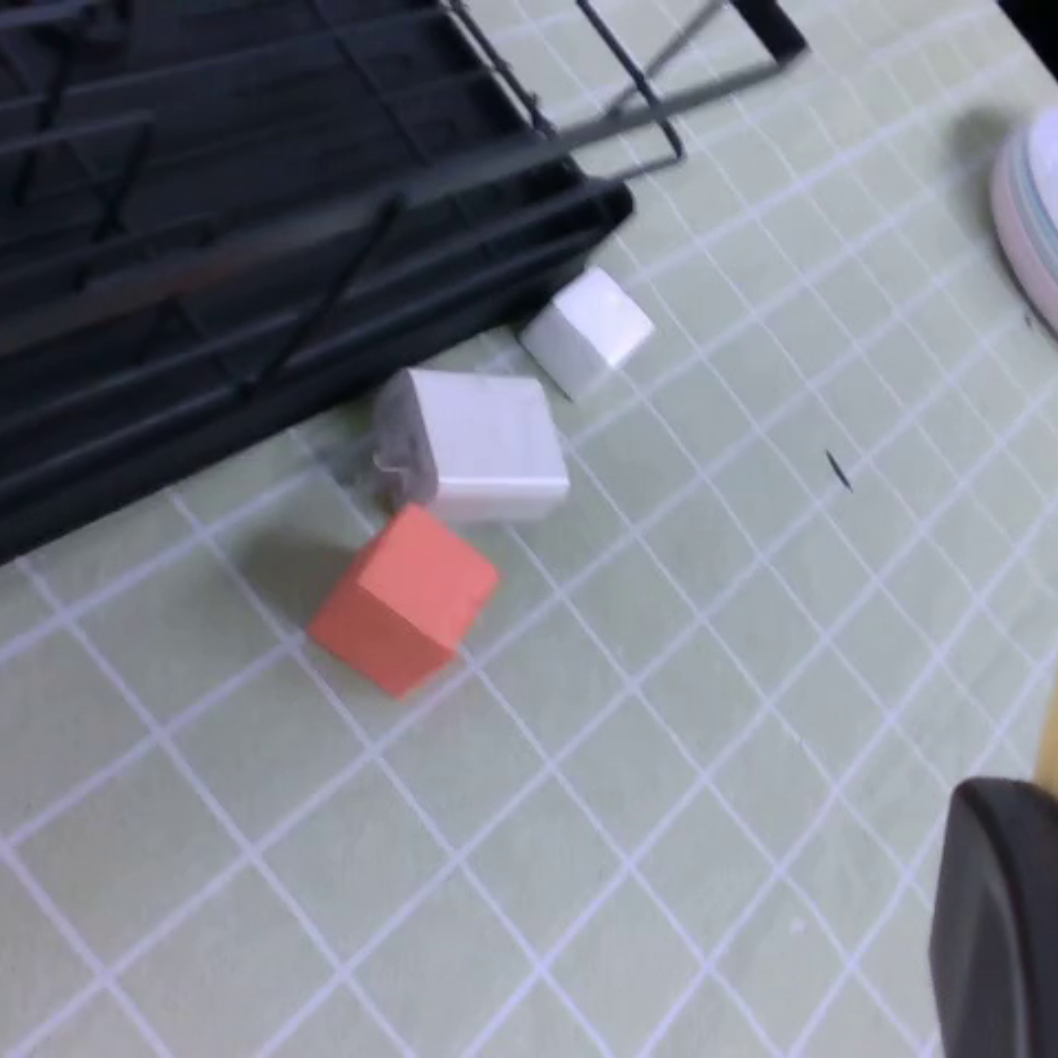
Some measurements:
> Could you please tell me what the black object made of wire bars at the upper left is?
A wire rack with a tray
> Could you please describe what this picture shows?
An orange block and two white objects sit beside a black rack with a tray, with a round pale object and part of a dark gripper at the right edge.
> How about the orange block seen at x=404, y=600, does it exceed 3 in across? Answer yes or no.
No.
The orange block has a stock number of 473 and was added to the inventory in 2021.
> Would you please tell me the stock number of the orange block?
473
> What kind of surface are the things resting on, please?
A pale green surface with a white grid
